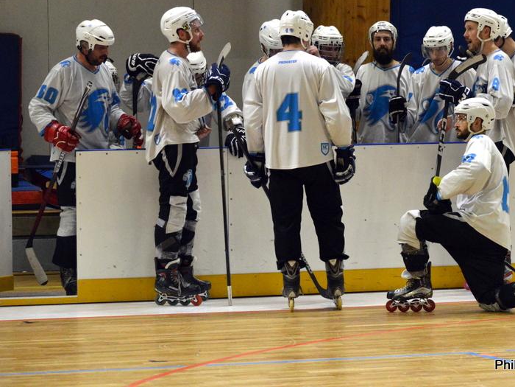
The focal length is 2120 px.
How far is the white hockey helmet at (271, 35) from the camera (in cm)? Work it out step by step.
Opposite edges: (268, 20), (271, 56)
Real span ≈ 22.8 cm
Span in the image = sqrt((271 - 268)^2 + (56 - 20)^2) = 36 px
Depth = focal length * real span / span in the image = 2120 * 22.8 / 36 = 1342.7 cm
